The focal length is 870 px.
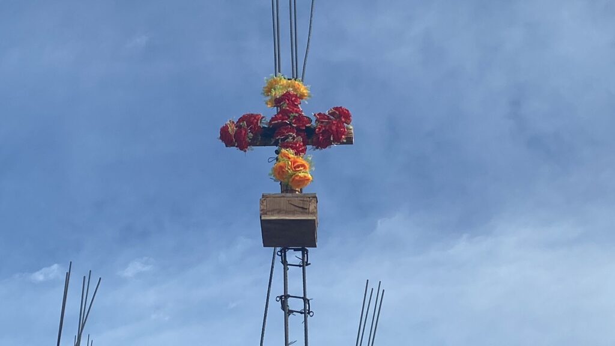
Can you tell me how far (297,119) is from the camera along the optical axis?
14016 millimetres

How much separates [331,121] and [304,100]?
0.77m

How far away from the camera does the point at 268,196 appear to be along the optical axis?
43.0ft

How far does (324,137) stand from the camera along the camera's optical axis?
45.8 ft

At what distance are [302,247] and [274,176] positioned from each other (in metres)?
1.23

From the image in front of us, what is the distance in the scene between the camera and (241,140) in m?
13.8

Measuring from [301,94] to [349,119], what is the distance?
95 centimetres

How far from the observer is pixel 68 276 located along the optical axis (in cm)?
1354

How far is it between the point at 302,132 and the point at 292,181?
1029 millimetres

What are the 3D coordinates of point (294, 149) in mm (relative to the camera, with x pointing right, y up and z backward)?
(-204, 366, -13727)

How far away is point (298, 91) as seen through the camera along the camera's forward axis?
14492mm

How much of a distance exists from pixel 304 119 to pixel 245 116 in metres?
0.96

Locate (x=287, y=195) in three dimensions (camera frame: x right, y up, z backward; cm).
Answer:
(-30, -34, -1313)

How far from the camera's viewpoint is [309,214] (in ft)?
42.8

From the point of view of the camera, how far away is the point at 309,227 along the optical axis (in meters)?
13.2

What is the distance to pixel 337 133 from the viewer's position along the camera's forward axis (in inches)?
548

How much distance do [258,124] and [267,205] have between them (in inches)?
62.5

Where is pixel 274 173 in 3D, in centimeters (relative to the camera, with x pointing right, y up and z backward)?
(-51, 0, -1348)
